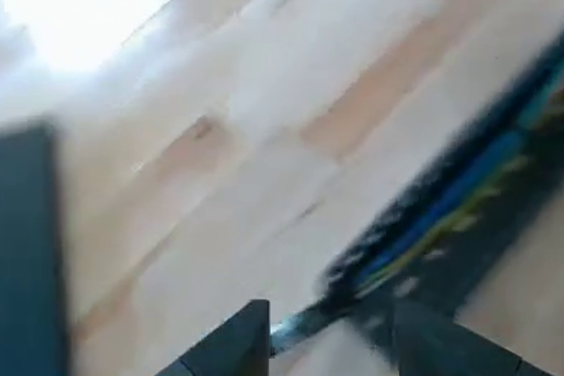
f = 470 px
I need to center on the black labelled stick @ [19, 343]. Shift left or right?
Easy: left.

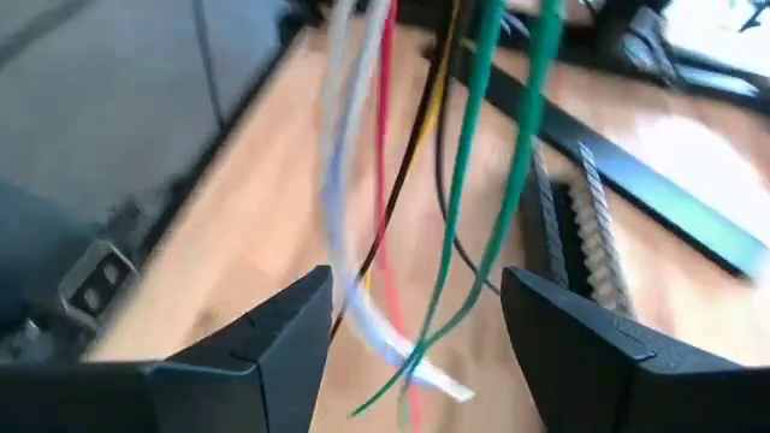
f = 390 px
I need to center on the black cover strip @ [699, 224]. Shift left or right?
Easy: right.

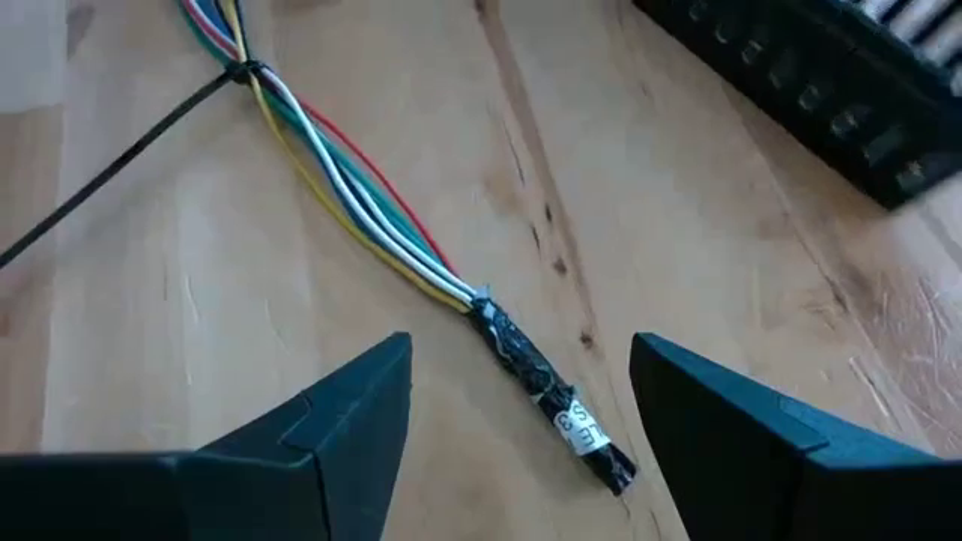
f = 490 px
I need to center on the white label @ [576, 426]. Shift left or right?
Easy: right.

